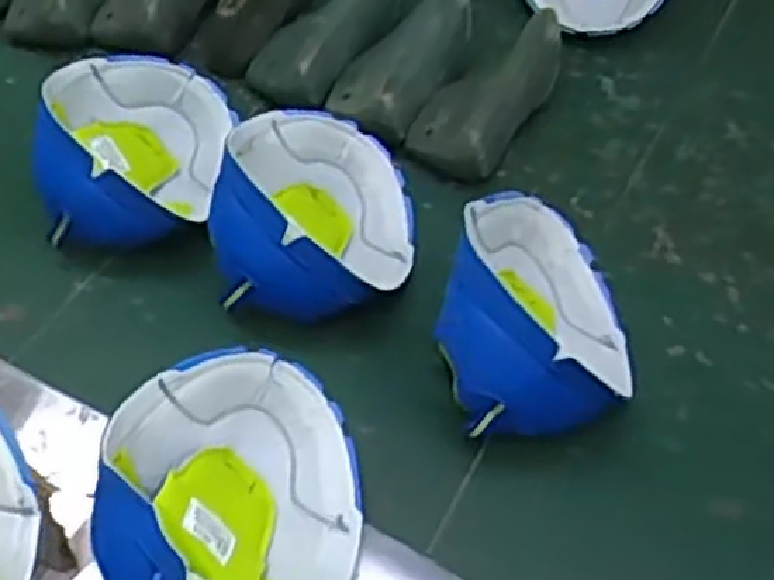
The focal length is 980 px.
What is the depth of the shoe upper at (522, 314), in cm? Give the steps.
Edges: (522, 192), (522, 436)
Real size: about 15.9 cm
Apparent size = 436 - 192 = 244 px
Distance from the camera = focal length * real size / apparent size = 980 * 15.9 / 244 = 63.9 cm
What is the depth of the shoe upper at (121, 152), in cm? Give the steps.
Edges: (34, 123), (237, 123)
Real size: about 15.5 cm
Apparent size = 237 - 34 = 203 px
Distance from the camera = focal length * real size / apparent size = 980 * 15.5 / 203 = 74.8 cm
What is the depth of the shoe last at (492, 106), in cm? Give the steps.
Edges: (551, 10), (436, 170)
Real size: about 16.2 cm
Apparent size = sqrt((551 - 436)^2 + (170 - 10)^2) = 197 px
Distance from the camera = focal length * real size / apparent size = 980 * 16.2 / 197 = 80.6 cm
